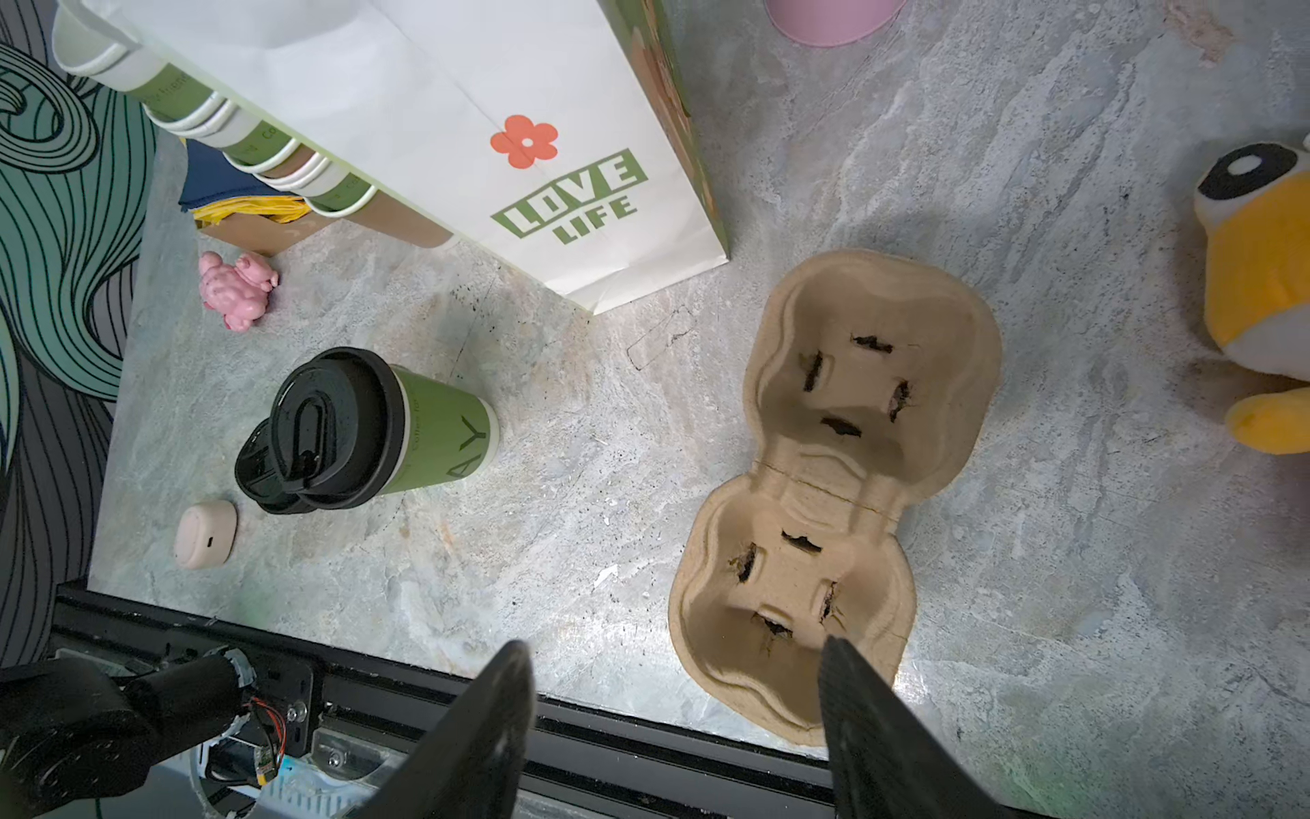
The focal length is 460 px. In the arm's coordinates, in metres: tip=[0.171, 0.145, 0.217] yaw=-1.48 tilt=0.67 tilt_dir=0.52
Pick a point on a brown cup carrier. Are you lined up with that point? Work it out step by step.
Brown cup carrier: at (875, 356)
Where the gripper would land, going straight down: (764, 540)
Gap right in the image ≈ 0.063 m
Gap up in the image ≈ 0.094 m
Image right, in the arm's axes = (cos(yaw), sin(yaw)) = (cos(-1.48), sin(-1.48)) = (0.091, -0.996)
Image up, in the arm's axes = (-sin(yaw), cos(yaw)) = (0.996, 0.091)
Move = gap right × image right + gap up × image up = 0.063 × (0.091, -0.996) + 0.094 × (0.996, 0.091) = (0.099, -0.054) m
Target = tip + move = (0.171, 0.145) + (0.099, -0.054) = (0.270, 0.091) m
Length of the move = √(0.099² + (-0.054)²) = 0.113 m
Lined up (within 0.02 m)? 0.113 ≥ 0.02, so no
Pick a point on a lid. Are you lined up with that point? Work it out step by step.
Lid: at (338, 405)
Where the gripper would land, going straight down: (764, 540)
Gap right in the image ≈ -0.221 m
Gap up in the image ≈ 0.069 m
Image right, in the arm's axes = (cos(yaw), sin(yaw)) = (cos(-1.48), sin(-1.48)) = (0.091, -0.996)
Image up, in the arm's axes = (-sin(yaw), cos(yaw)) = (0.996, 0.091)
Move = gap right × image right + gap up × image up = -0.221 × (0.091, -0.996) + 0.069 × (0.996, 0.091) = (0.049, 0.226) m
Target = tip + move = (0.171, 0.145) + (0.049, 0.226) = (0.220, 0.371) m
Length of the move = √(0.049² + 0.226²) = 0.231 m
Lined up (within 0.02 m)? 0.231 ≥ 0.02, so no
